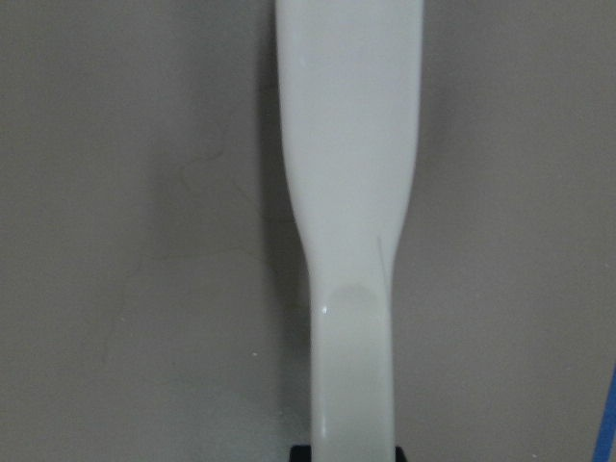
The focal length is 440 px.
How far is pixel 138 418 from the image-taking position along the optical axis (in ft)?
0.805

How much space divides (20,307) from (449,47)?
25.3 cm

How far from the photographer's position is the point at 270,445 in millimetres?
252

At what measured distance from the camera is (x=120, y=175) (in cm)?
22.1

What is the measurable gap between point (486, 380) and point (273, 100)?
0.190 m

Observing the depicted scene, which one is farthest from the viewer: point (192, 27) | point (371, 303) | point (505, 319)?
point (505, 319)

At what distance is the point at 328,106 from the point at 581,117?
0.496 ft

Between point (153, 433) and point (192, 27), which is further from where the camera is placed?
point (153, 433)

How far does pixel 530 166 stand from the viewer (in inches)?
8.93

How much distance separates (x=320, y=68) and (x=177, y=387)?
0.185 meters

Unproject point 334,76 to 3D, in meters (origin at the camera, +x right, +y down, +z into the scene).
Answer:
(0.008, -0.051, 0.147)

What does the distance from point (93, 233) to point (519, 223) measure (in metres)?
0.219

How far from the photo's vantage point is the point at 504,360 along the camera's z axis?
0.810 ft

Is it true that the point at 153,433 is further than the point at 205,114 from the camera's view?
Yes

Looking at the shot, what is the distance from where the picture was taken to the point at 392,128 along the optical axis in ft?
0.494

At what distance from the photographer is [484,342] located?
0.244m

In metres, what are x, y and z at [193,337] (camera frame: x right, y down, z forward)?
(-0.062, 0.058, 0.238)

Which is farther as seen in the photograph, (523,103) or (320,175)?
(523,103)

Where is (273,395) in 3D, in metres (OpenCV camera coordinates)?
(-0.020, 0.091, 0.246)

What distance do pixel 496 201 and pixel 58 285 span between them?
0.230 m

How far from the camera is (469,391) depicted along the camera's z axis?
250mm

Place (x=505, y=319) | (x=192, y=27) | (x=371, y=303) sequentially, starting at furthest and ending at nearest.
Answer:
(x=505, y=319) → (x=192, y=27) → (x=371, y=303)

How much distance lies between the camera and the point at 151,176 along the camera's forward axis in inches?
8.71
